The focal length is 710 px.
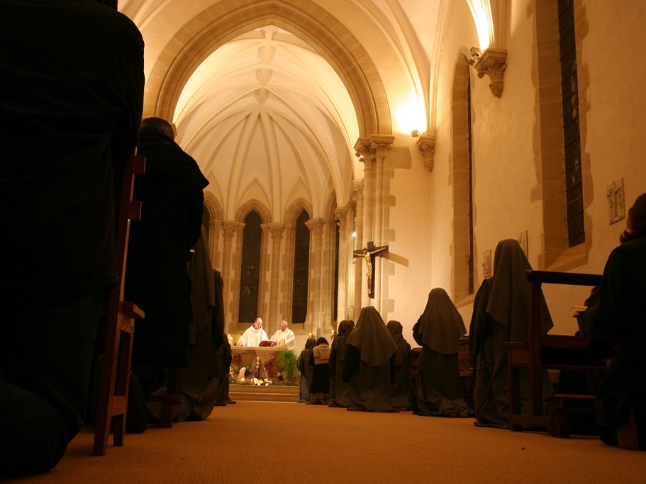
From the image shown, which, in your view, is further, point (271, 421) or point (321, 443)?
point (271, 421)

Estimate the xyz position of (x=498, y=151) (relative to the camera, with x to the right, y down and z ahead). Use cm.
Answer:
(276, -143, 1122)

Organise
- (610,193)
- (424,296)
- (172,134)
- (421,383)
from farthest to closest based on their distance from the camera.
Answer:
(424,296) → (421,383) → (610,193) → (172,134)

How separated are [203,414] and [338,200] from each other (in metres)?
18.4

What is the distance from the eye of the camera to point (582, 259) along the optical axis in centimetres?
807

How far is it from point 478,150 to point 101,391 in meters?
10.2

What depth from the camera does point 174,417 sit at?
5.37 meters

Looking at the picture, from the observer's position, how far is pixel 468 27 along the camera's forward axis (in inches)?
523

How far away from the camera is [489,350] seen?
634cm

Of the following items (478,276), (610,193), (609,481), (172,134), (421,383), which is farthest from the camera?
(478,276)

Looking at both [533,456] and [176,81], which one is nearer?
[533,456]

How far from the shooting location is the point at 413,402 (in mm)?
9556

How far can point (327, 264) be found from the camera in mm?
26813

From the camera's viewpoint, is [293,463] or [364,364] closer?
[293,463]

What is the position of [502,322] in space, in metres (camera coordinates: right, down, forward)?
(1.54, 0.69, 6.10)

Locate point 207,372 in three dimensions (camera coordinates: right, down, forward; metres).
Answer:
(-0.94, 1.07, 5.83)

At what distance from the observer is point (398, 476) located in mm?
2479

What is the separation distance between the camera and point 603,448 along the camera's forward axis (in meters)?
3.98

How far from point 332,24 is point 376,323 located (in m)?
9.10

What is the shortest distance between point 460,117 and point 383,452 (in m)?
11.6

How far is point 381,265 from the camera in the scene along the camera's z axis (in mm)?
15844

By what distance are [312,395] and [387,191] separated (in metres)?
5.05

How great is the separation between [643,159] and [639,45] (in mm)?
1150
